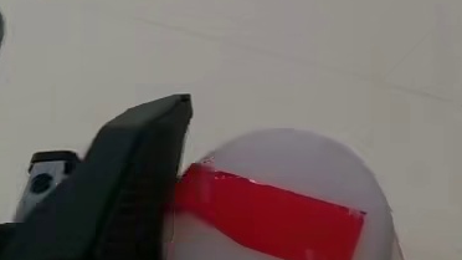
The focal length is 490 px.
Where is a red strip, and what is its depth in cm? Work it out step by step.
Pixel: (282, 224)
Edge pixels: (175, 191), (356, 245)
Apparent size = sqrt((356 - 175)^2 + (245 - 191)^2) = 189 px
Physical size: about 3.3 cm
Depth = focal length * physical size / apparent size = 490 * 3.3 / 189 = 8.6 cm
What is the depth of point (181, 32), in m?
0.372
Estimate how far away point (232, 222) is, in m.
0.082
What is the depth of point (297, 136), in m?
0.097
